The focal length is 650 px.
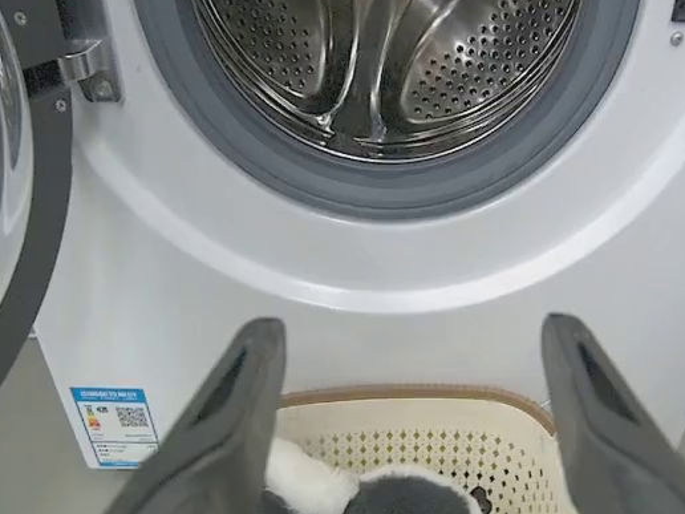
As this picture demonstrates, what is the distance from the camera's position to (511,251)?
20.75 inches

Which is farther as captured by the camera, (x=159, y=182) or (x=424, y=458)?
(x=424, y=458)

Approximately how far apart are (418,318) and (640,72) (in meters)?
0.260

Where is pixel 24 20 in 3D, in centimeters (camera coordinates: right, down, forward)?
(-18.6, -13.8, 41.1)

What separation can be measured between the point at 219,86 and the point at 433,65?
0.395 meters

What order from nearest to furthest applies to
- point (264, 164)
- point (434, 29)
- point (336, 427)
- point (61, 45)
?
point (61, 45)
point (264, 164)
point (336, 427)
point (434, 29)

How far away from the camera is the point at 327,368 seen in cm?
58.8

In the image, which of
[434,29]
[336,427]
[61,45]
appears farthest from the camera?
[434,29]

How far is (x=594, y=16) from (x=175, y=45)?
291 mm

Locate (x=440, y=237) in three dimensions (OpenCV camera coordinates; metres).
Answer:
(0.080, -0.016, 0.530)

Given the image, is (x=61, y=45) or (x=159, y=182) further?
(x=159, y=182)

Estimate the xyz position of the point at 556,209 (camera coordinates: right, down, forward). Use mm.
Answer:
(172, -38, 506)

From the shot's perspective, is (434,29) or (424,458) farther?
(434,29)

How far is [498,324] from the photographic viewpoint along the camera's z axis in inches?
21.54

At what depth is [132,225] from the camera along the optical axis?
529 mm

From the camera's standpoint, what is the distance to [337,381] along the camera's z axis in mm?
596

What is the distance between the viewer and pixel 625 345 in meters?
0.547

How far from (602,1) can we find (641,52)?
0.048 metres

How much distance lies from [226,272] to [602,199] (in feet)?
1.018

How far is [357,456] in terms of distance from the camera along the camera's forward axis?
60.6 cm

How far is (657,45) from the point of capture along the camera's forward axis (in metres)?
0.438

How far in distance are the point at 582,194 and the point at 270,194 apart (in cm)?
24.8

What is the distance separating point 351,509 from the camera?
0.515 meters
